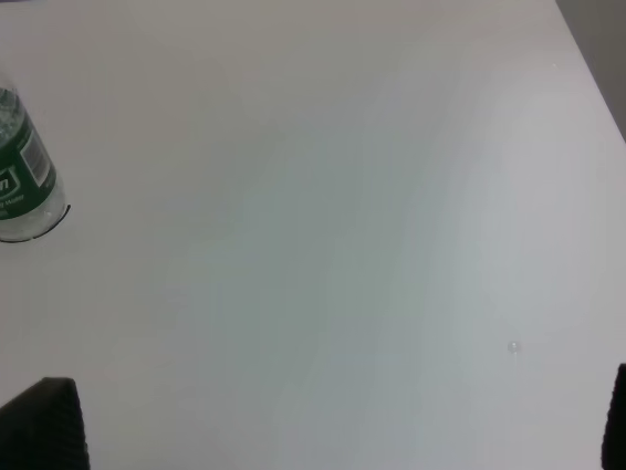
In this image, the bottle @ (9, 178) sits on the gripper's left.
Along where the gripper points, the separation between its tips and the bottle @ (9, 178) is 28.3 centimeters.
